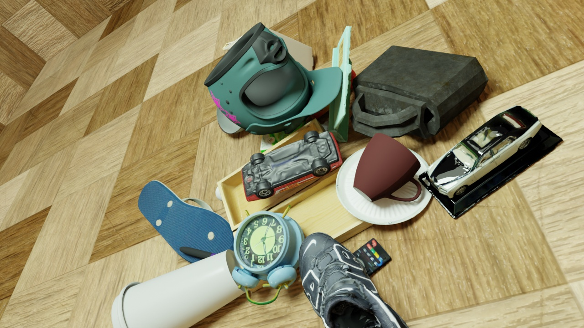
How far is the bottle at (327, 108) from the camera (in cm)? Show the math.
Endpoints: (355, 71), (313, 118)
Physical span ≈ 13.8 cm
Apparent span = √((355 − 313)² + (118 − 71)²) = 63 px
Focal length ≈ 420 px
Distance from the camera = focal length × physical span ÷ apparent span = 420 × 13.8 ÷ 63 = 92.0 cm
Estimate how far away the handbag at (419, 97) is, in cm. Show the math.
Endpoints: (353, 82), (487, 82)
Physical span ≈ 23.8 cm
Apparent span = 487 − 353 = 134 px
Distance from the camera = focal length × physical span ÷ apparent span = 420 × 23.8 ÷ 134 = 74.6 cm
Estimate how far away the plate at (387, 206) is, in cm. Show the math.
Endpoints: (336, 193), (430, 194)
Physical span ≈ 15.6 cm
Apparent span = √((430 − 336)² + (194 − 193)²) = 94 px
Distance from the camera = focal length × physical span ÷ apparent span = 420 × 15.6 ÷ 94 = 69.7 cm
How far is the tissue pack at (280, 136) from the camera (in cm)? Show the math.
Endpoints: (260, 150), (305, 120)
Physical span ≈ 11.9 cm
Apparent span = √((305 − 260)² + (150 − 120)²) = 54 px
Distance from the camera = focal length × physical span ÷ apparent span = 420 × 11.9 ÷ 54 = 92.6 cm
